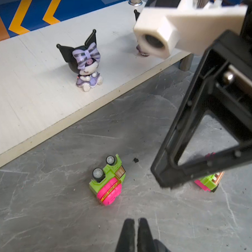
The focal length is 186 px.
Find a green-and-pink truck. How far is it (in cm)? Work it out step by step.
Position in the image: (107, 180)
Opposite edges: (98, 167), (121, 190)
Size in pixels = sqrt((121 - 98)**2 + (190 - 167)**2) = 33 px
Real size ~ 3.6 cm
Depth = focal length * real size / size in pixels = 186 * 3.6 / 33 = 20.3 cm
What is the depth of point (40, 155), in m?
0.26
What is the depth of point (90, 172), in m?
0.25
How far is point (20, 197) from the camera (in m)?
0.23
